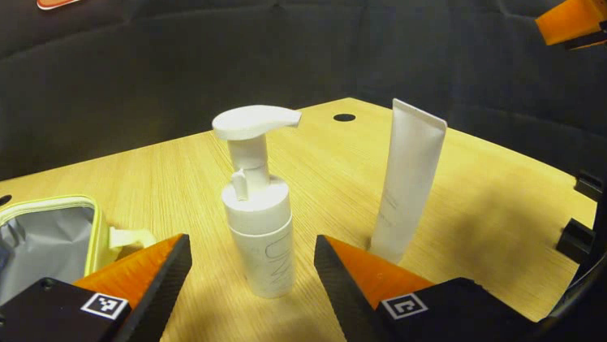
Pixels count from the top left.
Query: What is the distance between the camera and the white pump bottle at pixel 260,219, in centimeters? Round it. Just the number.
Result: 15
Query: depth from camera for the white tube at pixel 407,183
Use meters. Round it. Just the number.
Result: 0.19
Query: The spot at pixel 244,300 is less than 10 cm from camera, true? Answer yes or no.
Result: no
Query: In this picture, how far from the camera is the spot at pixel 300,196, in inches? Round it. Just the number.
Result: 14
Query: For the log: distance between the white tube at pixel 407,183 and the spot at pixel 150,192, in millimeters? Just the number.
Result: 383
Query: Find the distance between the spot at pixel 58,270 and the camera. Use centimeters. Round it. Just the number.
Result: 19
